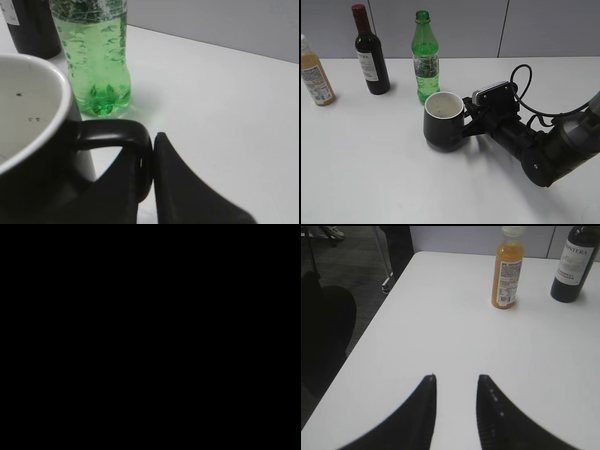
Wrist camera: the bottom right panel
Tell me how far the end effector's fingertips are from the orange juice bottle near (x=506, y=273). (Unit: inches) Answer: 14.8
